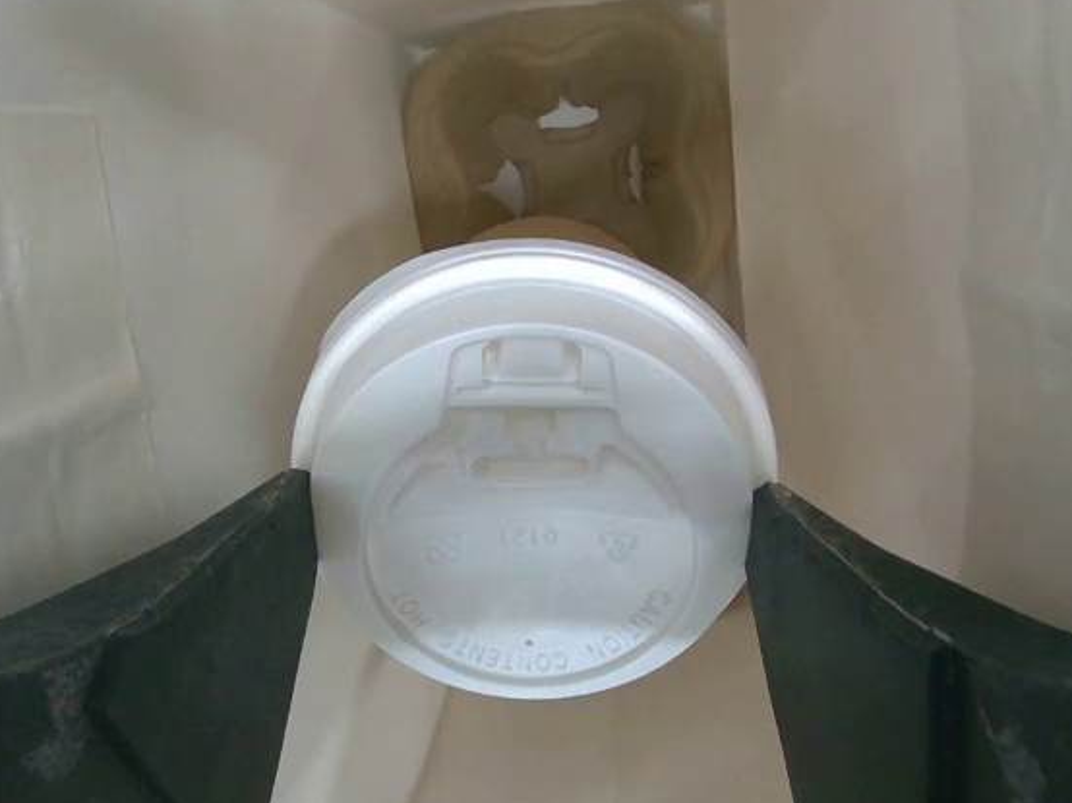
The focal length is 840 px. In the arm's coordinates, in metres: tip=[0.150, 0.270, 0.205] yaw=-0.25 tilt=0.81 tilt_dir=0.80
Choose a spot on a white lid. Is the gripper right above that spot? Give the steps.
White lid: at (533, 442)
Where the gripper would land: (532, 491)
Error right in the picture ≈ -0.005 m
Error up in the picture ≈ 0.012 m
Picture right, in the arm's axes = (cos(yaw), sin(yaw)) = (cos(-0.25), sin(-0.25)) = (0.969, -0.247)
Picture up, in the arm's axes = (-sin(yaw), cos(yaw)) = (0.247, 0.969)
Move = error right · picture right + error up · picture up = -0.005 · (0.969, -0.247) + 0.012 · (0.247, 0.969) = (-0.002, 0.013) m
Target = tip + move = (0.150, 0.270) + (-0.002, 0.013) = (0.148, 0.283) m
Distance to move = √((-0.002)² + 0.013²) = 0.013 m
Lined up (within 0.02 m)? 0.013 < 0.02, so yes
